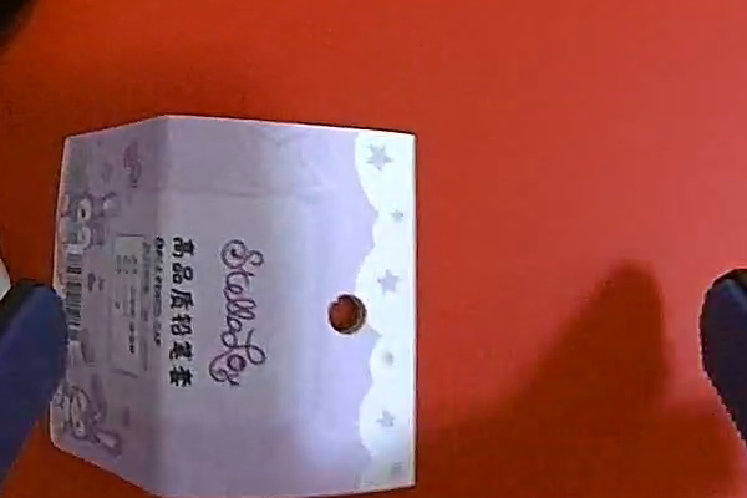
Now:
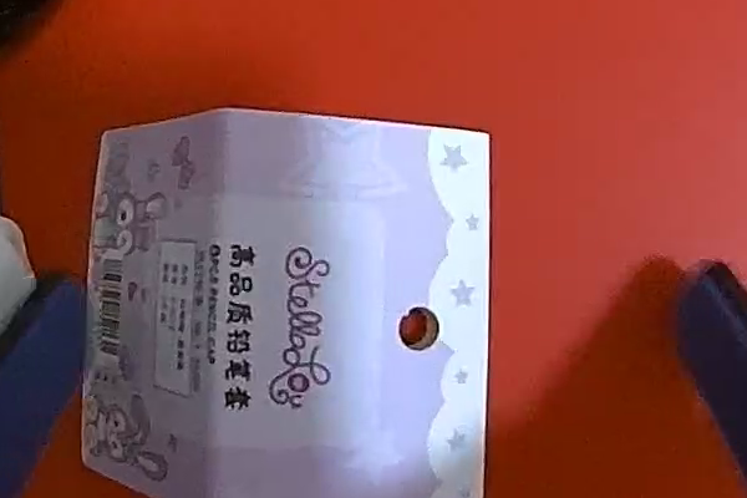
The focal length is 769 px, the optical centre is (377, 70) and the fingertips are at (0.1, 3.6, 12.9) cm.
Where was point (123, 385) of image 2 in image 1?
[84, 368]
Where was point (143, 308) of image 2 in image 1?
[100, 296]
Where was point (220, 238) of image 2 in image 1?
[164, 231]
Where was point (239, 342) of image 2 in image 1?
[182, 326]
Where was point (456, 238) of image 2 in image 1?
[382, 231]
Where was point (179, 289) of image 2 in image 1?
[130, 279]
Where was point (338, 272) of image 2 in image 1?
[271, 262]
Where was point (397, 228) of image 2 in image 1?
[326, 222]
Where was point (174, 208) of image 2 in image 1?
[126, 206]
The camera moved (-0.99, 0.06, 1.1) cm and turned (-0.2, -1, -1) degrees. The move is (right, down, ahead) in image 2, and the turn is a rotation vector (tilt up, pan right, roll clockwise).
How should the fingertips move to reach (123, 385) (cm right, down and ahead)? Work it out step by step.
Match in image 1: (84, 368)
Lens distortion: too large to triangulate
Estimated depth ≈ 11.9 cm
Right of the camera ≈ -4.4 cm
Down from the camera ≈ 5.4 cm
From the fingertips = (right, down, depth) − fingertips = (-4.4, 5.4, 11.9) − (0.1, 3.6, 12.9) = (-4.5, 1.8, -1.0) cm
Would closing now pinch that exact spot? maybe
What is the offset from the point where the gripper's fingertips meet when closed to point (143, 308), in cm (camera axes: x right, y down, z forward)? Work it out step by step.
Match in image 1: (100, 296)
Lens distortion: too large to triangulate
Estimated depth ≈ 11.9 cm
Right of the camera ≈ -3.9 cm
Down from the camera ≈ 3.9 cm
From the fingertips = (right, down, depth) − fingertips = (-3.9, 3.9, 11.9) − (0.1, 3.6, 12.9) = (-4.0, 0.3, -1.0) cm
Would closing now pinch that exact spot? maybe
